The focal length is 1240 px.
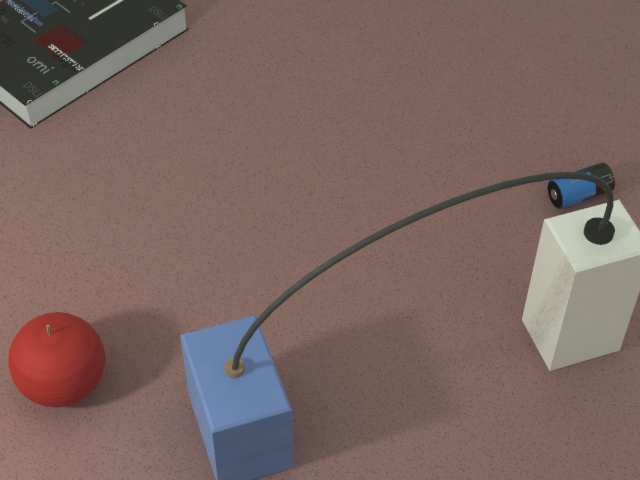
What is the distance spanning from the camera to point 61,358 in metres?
0.872

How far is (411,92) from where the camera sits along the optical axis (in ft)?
3.706

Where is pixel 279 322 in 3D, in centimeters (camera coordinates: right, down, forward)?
(-3.1, 6.4, 96.5)

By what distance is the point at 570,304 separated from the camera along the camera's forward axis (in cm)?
87.2

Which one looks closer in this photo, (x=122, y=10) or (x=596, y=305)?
(x=596, y=305)

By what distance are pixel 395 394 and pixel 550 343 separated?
12.1cm

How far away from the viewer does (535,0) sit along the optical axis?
3.978 ft

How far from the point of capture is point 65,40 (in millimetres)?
1128

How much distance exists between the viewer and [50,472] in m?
0.881

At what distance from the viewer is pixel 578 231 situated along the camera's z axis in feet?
2.834

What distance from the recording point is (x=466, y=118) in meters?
1.109

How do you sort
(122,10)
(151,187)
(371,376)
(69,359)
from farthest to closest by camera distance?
(122,10), (151,187), (371,376), (69,359)

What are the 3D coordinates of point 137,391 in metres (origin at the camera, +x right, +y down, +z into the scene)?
(-0.136, 0.113, 0.925)

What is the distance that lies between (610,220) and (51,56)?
52.8 cm

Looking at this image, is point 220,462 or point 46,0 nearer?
point 220,462

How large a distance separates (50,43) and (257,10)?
0.666 ft

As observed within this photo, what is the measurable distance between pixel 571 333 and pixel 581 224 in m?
0.087
